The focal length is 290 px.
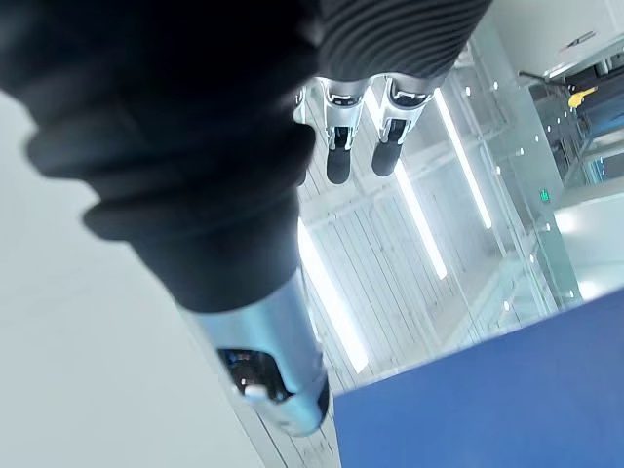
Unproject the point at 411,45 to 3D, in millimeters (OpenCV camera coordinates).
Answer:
(31, -56, 83)

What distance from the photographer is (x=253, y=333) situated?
0.265 feet

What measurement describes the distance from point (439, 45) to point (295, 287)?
80 mm

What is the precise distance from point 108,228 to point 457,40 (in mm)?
103

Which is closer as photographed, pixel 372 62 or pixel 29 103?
pixel 29 103

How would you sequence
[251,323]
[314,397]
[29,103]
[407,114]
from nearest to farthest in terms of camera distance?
[29,103] < [251,323] < [314,397] < [407,114]

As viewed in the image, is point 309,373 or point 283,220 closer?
point 283,220

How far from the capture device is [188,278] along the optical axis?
0.070 metres

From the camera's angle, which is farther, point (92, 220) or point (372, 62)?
point (372, 62)

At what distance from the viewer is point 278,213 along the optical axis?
2.64 inches

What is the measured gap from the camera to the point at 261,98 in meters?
0.056

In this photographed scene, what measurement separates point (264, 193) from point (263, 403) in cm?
6.9

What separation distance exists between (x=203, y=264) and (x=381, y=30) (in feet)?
0.251

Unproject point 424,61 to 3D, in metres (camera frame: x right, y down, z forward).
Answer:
(0.037, -0.056, 0.089)

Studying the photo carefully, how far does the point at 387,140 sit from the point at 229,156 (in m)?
0.135

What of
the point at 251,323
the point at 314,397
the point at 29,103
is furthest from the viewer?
the point at 314,397

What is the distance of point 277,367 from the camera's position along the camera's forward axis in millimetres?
89

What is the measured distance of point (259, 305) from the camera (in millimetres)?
76

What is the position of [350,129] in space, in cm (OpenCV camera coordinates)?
(2.6, -6.2, 15.8)

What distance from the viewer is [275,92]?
0.057 meters

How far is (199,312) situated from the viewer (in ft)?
0.251

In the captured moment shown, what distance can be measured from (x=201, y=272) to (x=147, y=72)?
0.040 metres

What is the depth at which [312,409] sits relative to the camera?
0.104 meters
